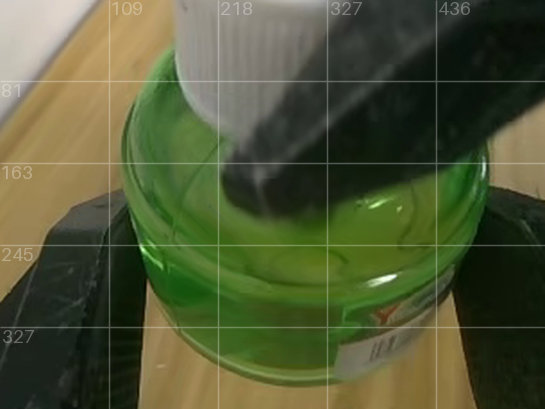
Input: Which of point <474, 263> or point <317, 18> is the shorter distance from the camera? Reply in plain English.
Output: Point <317, 18> is closer.
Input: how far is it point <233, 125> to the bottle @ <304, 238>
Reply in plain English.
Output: My estimate is 1.4 centimeters.
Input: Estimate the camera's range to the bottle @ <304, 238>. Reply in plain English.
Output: The bottle @ <304, 238> sits about 7.0 centimeters away.
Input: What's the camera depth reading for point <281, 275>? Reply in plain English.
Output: Approximately 7.0 centimeters.
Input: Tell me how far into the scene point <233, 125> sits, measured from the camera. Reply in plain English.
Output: Looks like 6.2 centimeters.
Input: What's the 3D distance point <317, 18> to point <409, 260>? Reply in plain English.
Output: 2.8 centimeters or so.
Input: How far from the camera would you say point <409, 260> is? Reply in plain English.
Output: 7.3 centimeters or so.
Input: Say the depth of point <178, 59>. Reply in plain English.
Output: Approximately 6.5 centimeters.
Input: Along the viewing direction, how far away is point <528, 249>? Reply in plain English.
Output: About 7.3 centimeters from the camera.
